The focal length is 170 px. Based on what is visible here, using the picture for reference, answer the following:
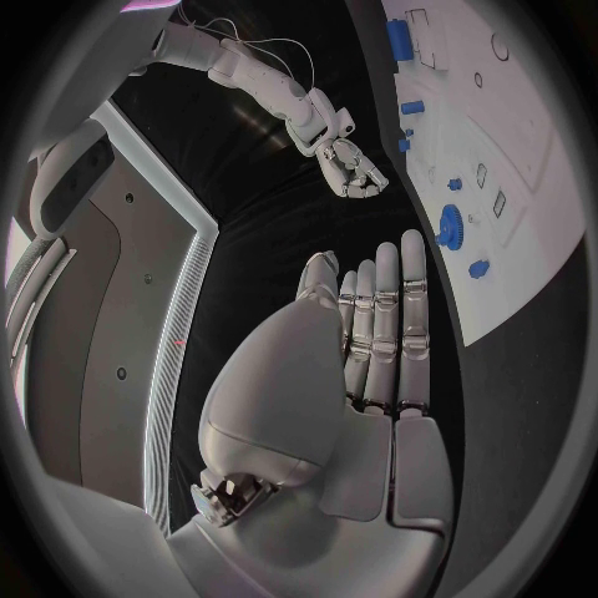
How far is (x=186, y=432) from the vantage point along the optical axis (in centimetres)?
95.1

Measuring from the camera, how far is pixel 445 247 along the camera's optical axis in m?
0.234

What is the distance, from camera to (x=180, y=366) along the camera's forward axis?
1147 millimetres

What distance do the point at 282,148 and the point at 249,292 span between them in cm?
83.5

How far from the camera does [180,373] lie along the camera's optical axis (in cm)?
113.7

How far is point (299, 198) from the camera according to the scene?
1059 millimetres

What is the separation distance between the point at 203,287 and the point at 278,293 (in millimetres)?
854

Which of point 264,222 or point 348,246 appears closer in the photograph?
point 348,246

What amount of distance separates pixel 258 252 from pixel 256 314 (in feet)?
1.174

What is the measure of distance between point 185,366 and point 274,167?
1.427 meters

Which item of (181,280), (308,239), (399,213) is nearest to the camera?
(399,213)

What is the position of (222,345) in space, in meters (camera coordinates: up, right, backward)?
(-0.226, -0.495, -0.991)

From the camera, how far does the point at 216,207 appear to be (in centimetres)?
152.1

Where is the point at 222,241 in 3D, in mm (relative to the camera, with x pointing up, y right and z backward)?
(436, -723, -1431)

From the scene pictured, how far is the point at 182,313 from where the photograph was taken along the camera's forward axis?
1218 millimetres

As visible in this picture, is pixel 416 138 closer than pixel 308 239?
Yes

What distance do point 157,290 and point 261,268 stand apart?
917 millimetres

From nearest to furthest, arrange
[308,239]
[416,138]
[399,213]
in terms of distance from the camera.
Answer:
[416,138]
[399,213]
[308,239]

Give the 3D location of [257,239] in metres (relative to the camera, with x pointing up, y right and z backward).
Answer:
(0.339, -0.309, -1.141)

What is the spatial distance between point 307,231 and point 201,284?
3.438 ft

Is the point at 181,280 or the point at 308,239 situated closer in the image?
the point at 308,239

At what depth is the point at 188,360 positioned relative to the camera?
1.138 m

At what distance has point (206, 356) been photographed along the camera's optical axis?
1043 millimetres
